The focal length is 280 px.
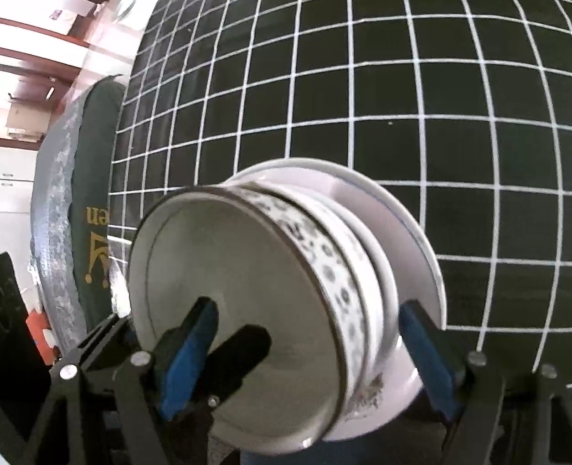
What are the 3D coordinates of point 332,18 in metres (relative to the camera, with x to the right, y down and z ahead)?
(0.036, -0.188, 0.189)

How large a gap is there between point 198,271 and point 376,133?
14.4 centimetres

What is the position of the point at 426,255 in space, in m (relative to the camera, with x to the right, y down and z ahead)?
(0.069, 0.011, 0.125)

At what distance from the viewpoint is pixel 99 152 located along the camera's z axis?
524 mm

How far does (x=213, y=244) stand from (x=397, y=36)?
0.655ft

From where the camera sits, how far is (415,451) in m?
0.161

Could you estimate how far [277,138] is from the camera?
8.48 inches

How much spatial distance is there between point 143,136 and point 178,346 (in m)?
0.319

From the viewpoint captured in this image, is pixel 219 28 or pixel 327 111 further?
pixel 219 28

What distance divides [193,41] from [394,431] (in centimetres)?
46.0

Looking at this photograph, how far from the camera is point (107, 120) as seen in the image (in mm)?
529

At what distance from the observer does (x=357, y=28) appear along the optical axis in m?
0.179

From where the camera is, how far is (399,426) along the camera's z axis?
0.553 feet

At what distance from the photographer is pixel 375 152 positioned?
7.00 inches

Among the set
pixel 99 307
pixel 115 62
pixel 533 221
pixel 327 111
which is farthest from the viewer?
pixel 115 62

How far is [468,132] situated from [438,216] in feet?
0.201

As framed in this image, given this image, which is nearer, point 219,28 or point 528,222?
point 528,222

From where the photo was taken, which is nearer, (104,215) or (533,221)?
(533,221)

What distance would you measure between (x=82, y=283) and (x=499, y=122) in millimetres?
732

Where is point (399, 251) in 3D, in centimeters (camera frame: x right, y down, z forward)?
(5.6, 1.0, 13.0)

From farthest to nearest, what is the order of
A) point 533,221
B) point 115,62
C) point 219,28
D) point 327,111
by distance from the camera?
point 115,62, point 219,28, point 327,111, point 533,221

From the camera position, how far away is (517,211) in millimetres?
131

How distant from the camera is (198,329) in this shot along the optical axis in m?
0.094
